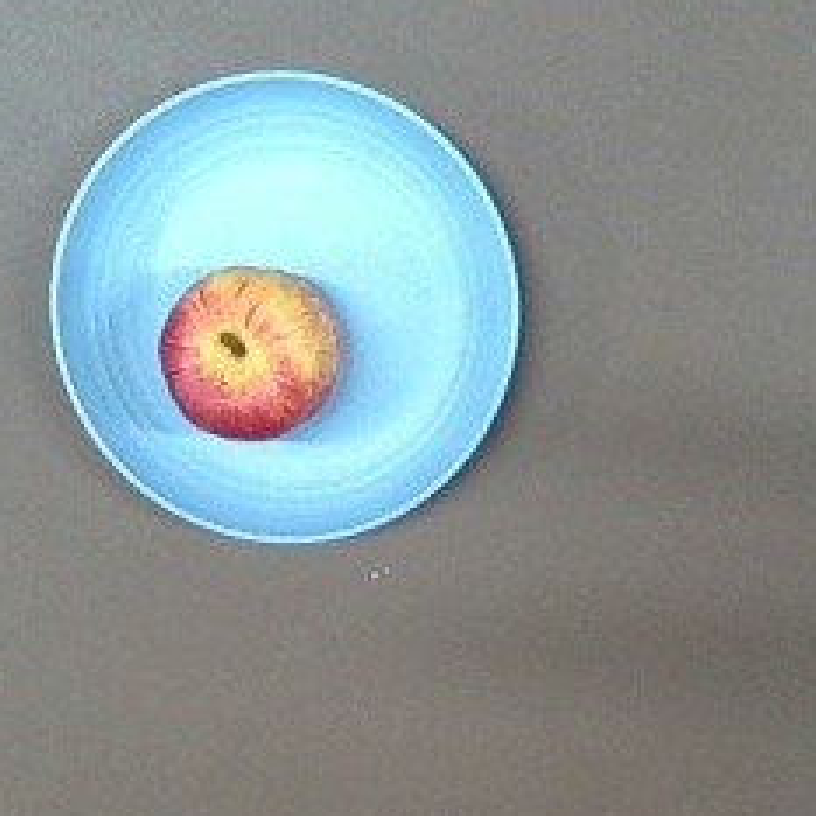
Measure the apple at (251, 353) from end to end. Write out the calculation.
Physical span ≈ 7.0 cm
Edges: (162, 353), (337, 353)
Apparent span = 337 - 162 = 175 px
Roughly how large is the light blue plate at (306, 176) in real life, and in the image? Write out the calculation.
Physical span ≈ 19.8 cm
Edges: (285, 71), (285, 541)
Apparent span = 541 - 71 = 470 px
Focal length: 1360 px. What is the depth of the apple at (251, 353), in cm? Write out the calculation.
Depth = focal length * physical span / apparent span = 1360 * 7.0 / 175 = 54.4 cm
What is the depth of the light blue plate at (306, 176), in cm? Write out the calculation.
Depth = focal length * physical span / apparent span = 1360 * 19.8 / 470 = 57.3 cm
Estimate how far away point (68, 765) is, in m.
0.65
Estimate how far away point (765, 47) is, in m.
0.58
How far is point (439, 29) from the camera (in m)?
0.57
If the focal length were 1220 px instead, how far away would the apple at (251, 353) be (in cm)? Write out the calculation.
Depth = focal length * physical span / apparent span = 1220 * 7.0 / 175 = 48.8 cm
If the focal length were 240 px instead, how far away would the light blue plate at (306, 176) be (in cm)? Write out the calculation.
Depth = focal length * physical span / apparent span = 240 * 19.8 / 470 = 10.1 cm
